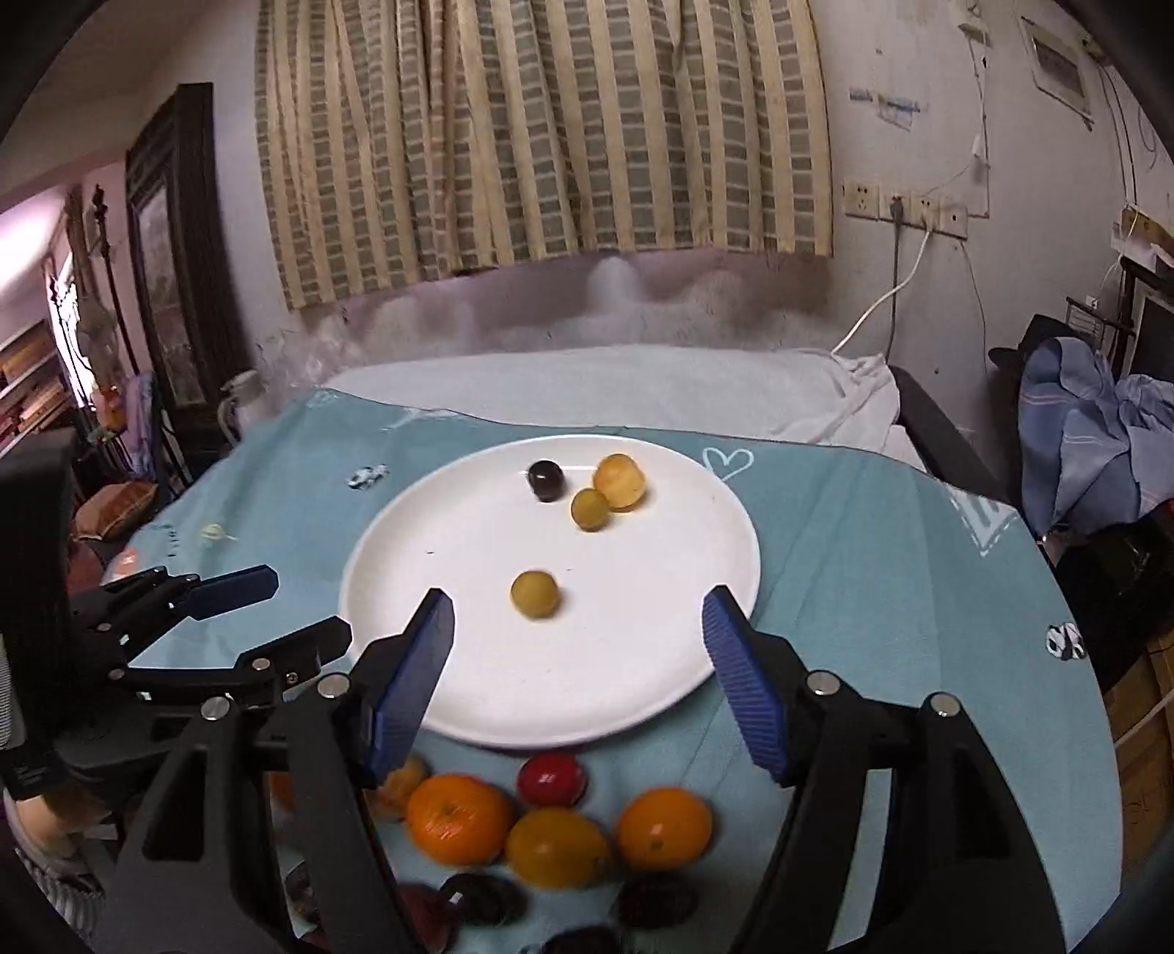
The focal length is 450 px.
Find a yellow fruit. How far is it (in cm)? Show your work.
Position in the image: (617, 478)
Edges: (603, 460), (636, 502)
Span in pixels = √((636 − 603)² + (502 − 460)²) = 53 px
True span ≈ 3.8 cm
Depth = focal length × true span ÷ span in pixels = 450 × 3.8 ÷ 53 = 32.3 cm
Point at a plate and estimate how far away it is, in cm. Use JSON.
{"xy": [621, 650], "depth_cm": 23.1}
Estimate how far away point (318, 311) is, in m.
1.18
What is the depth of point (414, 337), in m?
1.17
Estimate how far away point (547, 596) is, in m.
0.25
